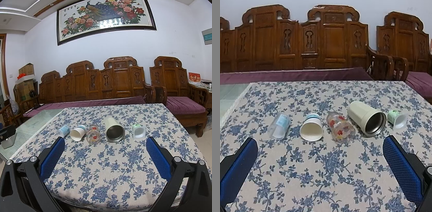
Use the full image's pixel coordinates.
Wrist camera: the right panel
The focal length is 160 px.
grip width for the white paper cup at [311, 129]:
7 centimeters
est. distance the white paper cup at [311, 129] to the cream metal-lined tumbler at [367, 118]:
17 centimeters
